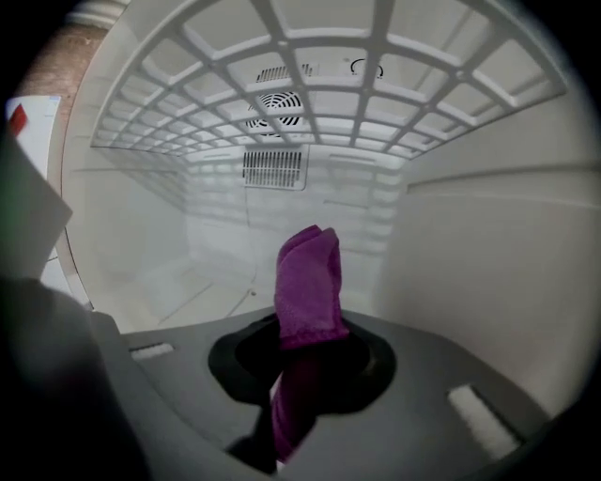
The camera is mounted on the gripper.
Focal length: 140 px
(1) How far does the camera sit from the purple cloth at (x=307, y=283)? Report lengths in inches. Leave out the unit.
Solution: 3.6
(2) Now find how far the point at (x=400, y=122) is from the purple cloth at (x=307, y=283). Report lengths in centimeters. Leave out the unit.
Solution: 12.9
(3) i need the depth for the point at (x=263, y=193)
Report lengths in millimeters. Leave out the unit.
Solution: 188
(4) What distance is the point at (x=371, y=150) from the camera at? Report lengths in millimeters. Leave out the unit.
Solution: 130
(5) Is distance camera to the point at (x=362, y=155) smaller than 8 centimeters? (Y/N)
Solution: N.
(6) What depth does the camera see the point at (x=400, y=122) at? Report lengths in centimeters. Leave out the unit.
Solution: 7.0
